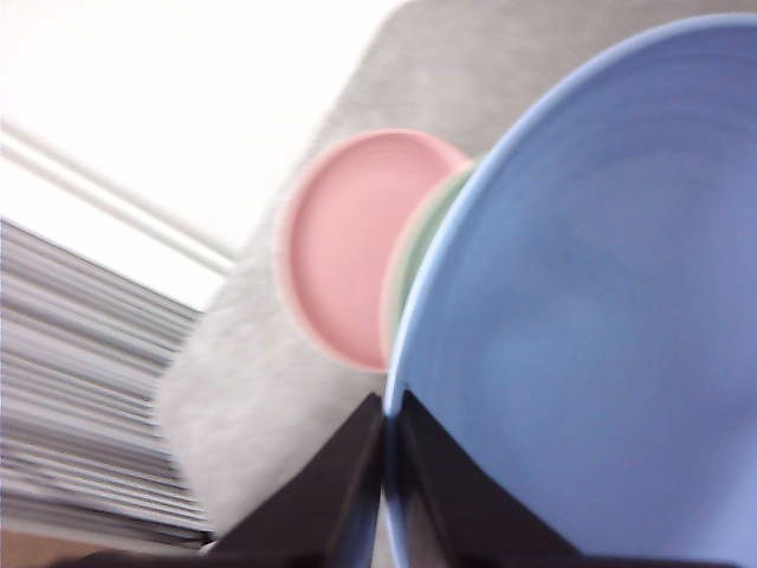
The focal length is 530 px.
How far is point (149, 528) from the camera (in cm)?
166.1
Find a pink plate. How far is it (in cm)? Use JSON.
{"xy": [356, 198], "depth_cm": 43.7}
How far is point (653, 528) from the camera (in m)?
0.170
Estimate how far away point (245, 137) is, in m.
1.440
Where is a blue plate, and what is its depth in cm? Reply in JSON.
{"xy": [576, 340], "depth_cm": 16.4}
